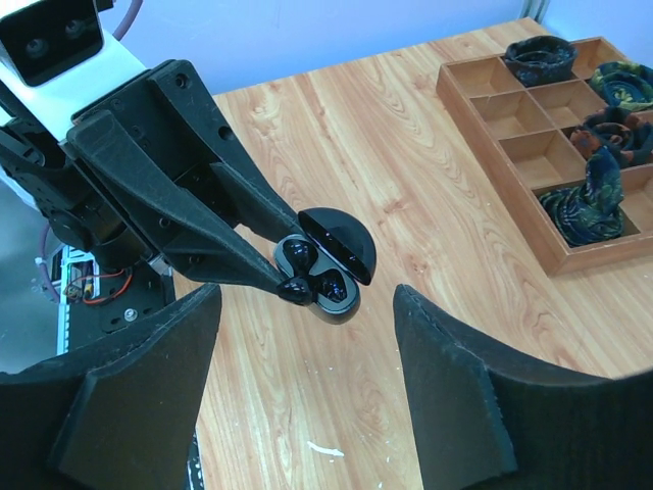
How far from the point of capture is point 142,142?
7.97 inches

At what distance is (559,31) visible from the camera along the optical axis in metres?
0.716

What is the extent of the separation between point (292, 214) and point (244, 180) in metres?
0.031

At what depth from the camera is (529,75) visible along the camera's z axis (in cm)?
54.2

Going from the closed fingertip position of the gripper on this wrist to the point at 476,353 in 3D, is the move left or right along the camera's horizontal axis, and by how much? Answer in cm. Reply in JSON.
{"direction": "right", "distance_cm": 3.9}

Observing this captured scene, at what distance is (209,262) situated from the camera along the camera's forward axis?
22.6 cm

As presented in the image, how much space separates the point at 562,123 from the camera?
567mm

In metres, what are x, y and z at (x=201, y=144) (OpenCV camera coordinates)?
(-0.063, -0.051, 0.206)

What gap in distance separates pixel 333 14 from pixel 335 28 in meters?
0.022

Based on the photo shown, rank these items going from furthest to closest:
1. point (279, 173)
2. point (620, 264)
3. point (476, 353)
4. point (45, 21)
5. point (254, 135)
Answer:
point (254, 135) > point (279, 173) > point (620, 264) > point (45, 21) > point (476, 353)

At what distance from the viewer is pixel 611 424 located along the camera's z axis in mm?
44

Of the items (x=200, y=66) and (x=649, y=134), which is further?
(x=200, y=66)

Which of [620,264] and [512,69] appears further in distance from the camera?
[512,69]

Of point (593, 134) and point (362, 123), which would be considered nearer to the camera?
point (593, 134)

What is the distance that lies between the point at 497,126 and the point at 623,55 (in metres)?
0.219

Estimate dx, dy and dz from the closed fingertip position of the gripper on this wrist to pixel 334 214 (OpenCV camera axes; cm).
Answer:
(1.1, -3.2, 2.9)

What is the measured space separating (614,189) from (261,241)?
39.1 centimetres

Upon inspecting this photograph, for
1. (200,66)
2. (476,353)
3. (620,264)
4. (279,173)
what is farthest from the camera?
(200,66)

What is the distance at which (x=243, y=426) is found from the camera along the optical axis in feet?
1.217

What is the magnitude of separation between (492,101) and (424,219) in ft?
0.687

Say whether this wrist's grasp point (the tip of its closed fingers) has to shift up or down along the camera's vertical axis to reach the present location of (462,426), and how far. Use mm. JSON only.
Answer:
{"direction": "down", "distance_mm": 18}

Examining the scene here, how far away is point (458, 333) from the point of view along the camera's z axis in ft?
0.320

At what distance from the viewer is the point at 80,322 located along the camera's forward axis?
1.425 feet

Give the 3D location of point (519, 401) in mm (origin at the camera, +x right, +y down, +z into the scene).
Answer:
(29, 23, 57)

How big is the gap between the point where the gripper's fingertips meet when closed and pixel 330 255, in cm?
3.5

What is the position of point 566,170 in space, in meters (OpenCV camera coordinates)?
(0.307, -0.090, 0.496)

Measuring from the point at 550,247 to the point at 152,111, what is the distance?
0.405 meters
